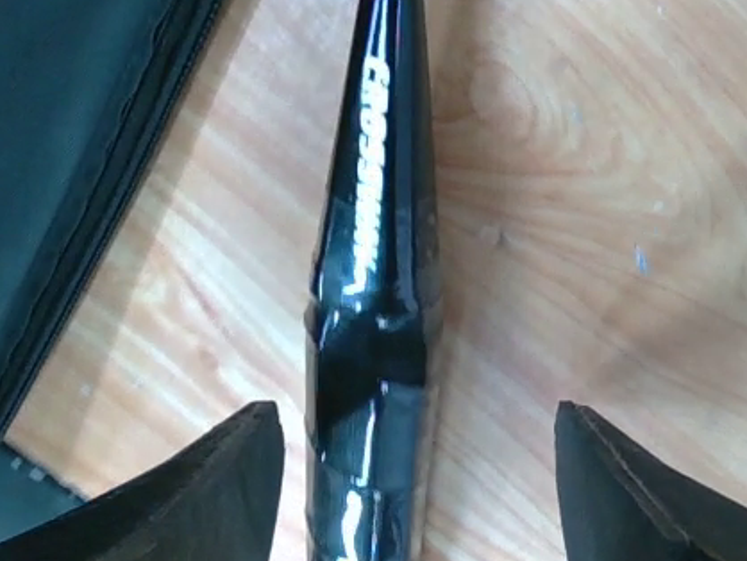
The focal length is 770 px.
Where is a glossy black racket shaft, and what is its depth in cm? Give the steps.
Position in the image: (376, 284)
Edges: (309, 334), (438, 335)
Apparent size = sqrt((438 - 309)**2 + (335 - 334)**2) = 129 px
True size ~ 2.2 cm
Distance from the camera = focal length * true size / apparent size = 770 * 2.2 / 129 = 13.1 cm
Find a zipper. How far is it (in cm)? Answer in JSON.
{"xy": [127, 177], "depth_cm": 15.9}
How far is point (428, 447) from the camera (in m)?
0.15
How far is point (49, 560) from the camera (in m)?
0.07
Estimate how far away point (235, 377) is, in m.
0.18
